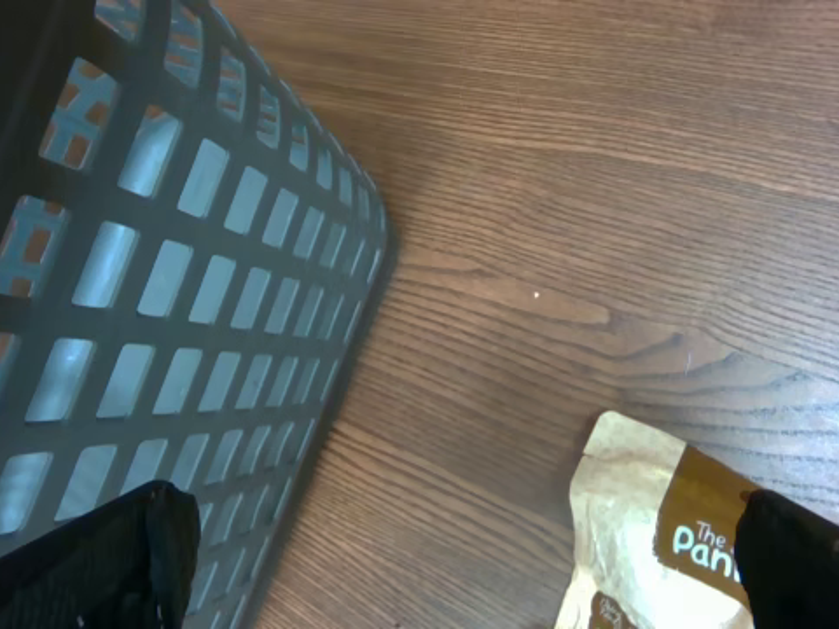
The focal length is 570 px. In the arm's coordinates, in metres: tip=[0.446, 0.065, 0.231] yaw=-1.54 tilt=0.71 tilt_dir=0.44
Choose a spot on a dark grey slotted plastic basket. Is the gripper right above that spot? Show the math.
Dark grey slotted plastic basket: at (151, 241)
Spot straight below the gripper: (589, 453)
Gap right in the image ≈ -0.113 m
Gap up in the image ≈ 0.070 m
Image right, in the arm's axes = (cos(yaw), sin(yaw)) = (cos(-1.54), sin(-1.54)) = (0.031, -1.000)
Image up, in the arm's axes = (-sin(yaw), cos(yaw)) = (1.000, 0.031)
Move = gap right × image right + gap up × image up = -0.113 × (0.031, -1.000) + 0.070 × (1.000, 0.031) = (0.066, 0.115) m
Target = tip + move = (0.446, 0.065) + (0.066, 0.115) = (0.512, 0.180) m
Distance to move = √(0.066² + 0.115²) = 0.133 m
Lined up (within 0.02 m)? 0.133 ≥ 0.02, so no
